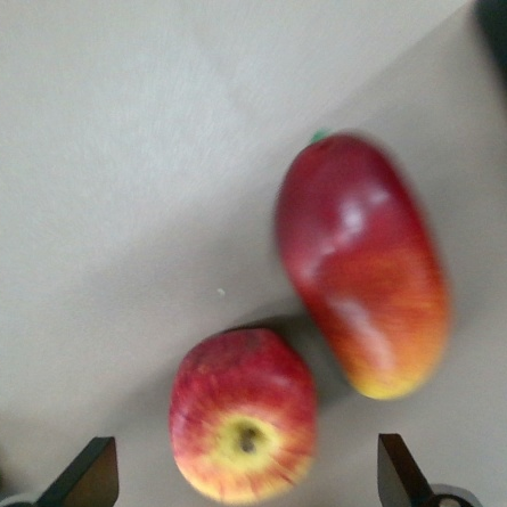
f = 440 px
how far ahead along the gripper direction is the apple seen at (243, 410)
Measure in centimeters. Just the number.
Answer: 0.8
